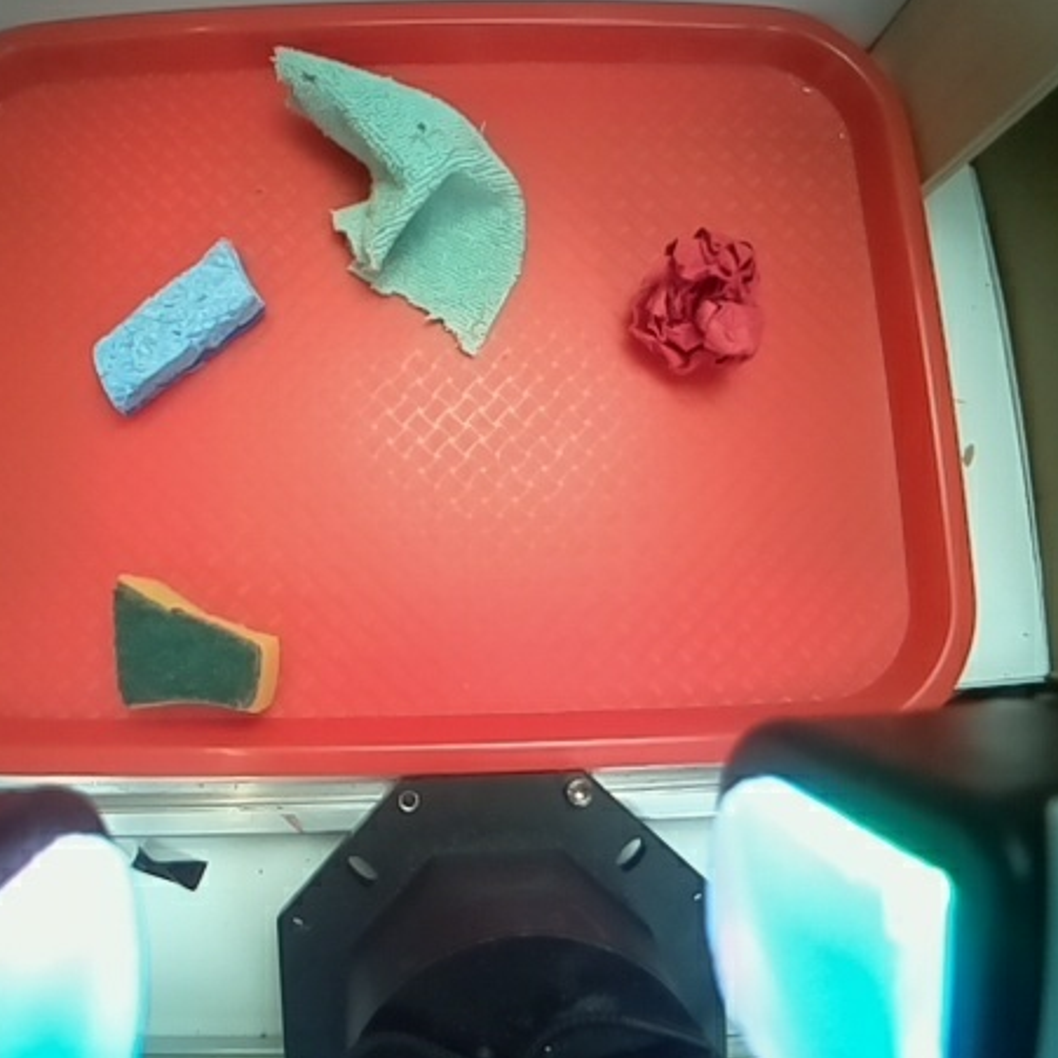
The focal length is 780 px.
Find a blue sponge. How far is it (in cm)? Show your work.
Pixel: (179, 327)
Endpoints: (104, 389), (246, 273)
Apparent span = √((246 - 104)² + (389 - 273)²) = 183 px
Real span ≈ 6.5 cm
Depth = focal length · real span / apparent span = 780 · 6.5 / 183 = 27.7 cm
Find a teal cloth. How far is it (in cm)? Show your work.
Pixel: (428, 195)
Endpoints: (348, 243), (444, 104)
Apparent span = √((444 - 348)² + (243 - 104)²) = 169 px
Real span ≈ 5.9 cm
Depth = focal length · real span / apparent span = 780 · 5.9 / 169 = 27.2 cm
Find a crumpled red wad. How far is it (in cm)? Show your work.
Pixel: (700, 301)
Endpoints: (687, 239), (698, 372)
Apparent span = √((698 - 687)² + (372 - 239)²) = 133 px
Real span ≈ 4.7 cm
Depth = focal length · real span / apparent span = 780 · 4.7 / 133 = 27.6 cm
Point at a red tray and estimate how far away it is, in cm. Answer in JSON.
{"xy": [428, 735], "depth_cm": 26.9}
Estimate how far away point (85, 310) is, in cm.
29.5
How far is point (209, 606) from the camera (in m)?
0.283
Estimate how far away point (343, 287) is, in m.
0.297
